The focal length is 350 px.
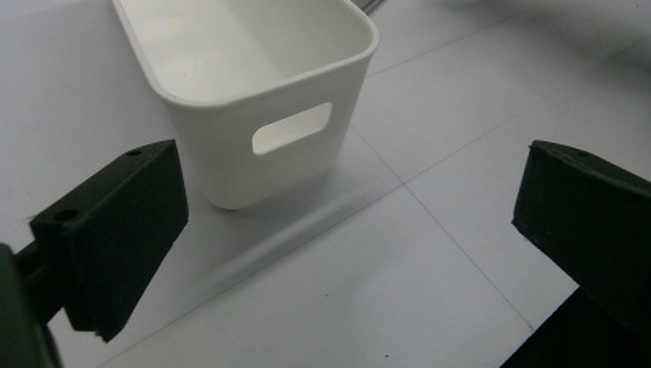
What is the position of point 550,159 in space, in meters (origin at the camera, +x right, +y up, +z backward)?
(0.050, 0.005, -0.076)

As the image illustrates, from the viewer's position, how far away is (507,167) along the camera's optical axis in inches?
9.45

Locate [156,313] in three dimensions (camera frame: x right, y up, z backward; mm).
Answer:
(-83, -64, -170)

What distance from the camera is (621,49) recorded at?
333 millimetres

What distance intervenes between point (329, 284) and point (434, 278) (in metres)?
0.059

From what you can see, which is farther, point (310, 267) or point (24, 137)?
point (24, 137)

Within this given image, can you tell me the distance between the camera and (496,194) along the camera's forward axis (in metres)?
0.227

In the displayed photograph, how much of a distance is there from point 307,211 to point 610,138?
0.810 ft

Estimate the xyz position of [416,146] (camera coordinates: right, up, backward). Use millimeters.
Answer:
(64, 26, -242)

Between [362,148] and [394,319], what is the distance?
0.112 metres

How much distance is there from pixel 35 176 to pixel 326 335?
192mm

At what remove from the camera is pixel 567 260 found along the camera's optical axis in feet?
0.243

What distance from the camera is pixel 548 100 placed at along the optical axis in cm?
28.2

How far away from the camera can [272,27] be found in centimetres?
24.2

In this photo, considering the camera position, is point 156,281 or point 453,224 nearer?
point 156,281

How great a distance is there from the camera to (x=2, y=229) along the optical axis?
18.6 cm

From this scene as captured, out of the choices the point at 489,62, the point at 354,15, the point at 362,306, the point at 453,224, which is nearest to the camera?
the point at 354,15

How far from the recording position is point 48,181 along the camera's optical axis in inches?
7.96

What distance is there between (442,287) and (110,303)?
167mm

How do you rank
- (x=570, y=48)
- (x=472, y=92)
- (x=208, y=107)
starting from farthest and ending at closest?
1. (x=570, y=48)
2. (x=472, y=92)
3. (x=208, y=107)

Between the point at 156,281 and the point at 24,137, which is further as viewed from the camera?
the point at 24,137

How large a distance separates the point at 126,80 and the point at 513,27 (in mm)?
350

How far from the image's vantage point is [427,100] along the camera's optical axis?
268 mm
